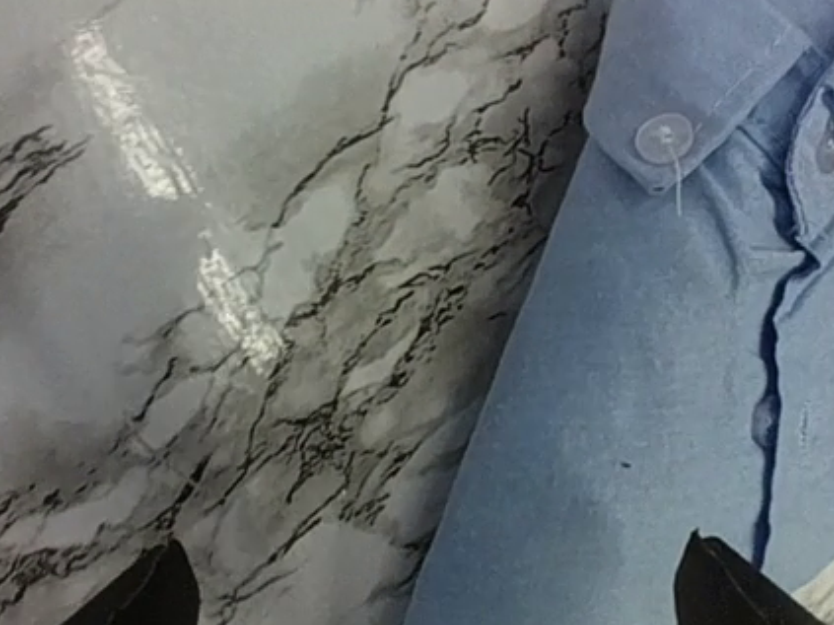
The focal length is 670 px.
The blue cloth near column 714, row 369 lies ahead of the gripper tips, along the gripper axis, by 3.8 cm.
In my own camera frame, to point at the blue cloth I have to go up.
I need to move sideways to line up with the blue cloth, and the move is 5.5 cm right.
